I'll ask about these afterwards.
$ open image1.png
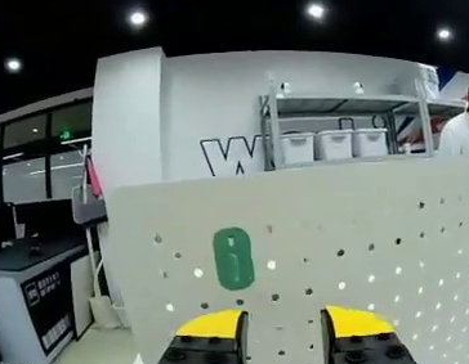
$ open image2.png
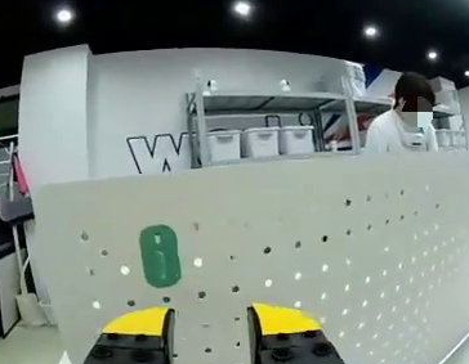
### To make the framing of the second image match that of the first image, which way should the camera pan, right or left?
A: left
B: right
A

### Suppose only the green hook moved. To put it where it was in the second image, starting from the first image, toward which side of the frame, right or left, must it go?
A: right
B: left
B

